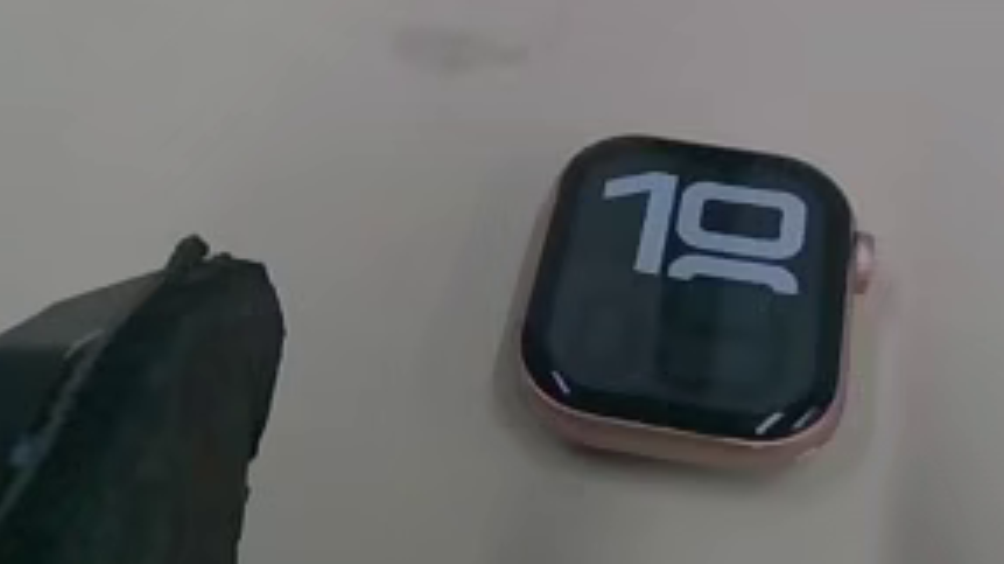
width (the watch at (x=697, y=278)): 3.3 centimeters.
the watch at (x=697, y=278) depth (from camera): 14.7 centimeters.
